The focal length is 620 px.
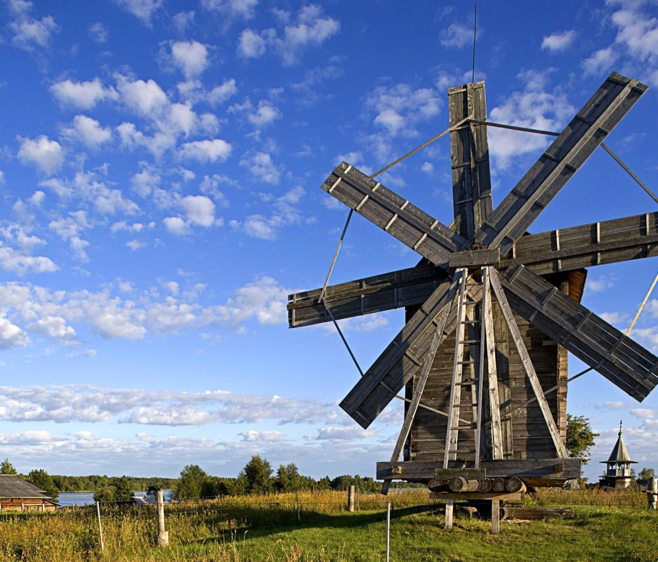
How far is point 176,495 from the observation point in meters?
38.5

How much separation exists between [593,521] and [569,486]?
7.02ft

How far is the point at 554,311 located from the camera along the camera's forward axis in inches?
490

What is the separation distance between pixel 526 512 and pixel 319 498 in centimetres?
771

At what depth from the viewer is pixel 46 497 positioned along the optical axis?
142 feet

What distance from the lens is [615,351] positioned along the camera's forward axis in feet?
38.6

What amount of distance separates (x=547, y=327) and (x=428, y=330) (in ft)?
7.90

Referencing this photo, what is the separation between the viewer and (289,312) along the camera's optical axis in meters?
15.2

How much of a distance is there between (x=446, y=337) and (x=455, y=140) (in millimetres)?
4516

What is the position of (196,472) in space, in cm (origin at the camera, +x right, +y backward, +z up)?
(-900, -4222, -1302)

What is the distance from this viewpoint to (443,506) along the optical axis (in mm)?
16250

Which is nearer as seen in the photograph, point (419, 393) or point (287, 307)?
point (419, 393)

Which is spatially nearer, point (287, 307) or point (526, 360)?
point (526, 360)

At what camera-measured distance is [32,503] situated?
138ft

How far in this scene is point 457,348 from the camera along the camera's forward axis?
1213cm

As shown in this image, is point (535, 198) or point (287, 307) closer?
point (535, 198)

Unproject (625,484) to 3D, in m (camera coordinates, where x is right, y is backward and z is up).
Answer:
(18.50, -38.78, -12.71)

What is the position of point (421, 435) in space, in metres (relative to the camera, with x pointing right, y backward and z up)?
(2.17, -14.57, -3.62)

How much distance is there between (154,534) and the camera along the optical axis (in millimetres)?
15539

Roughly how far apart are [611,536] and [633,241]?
634 cm

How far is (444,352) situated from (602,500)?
29.6 ft
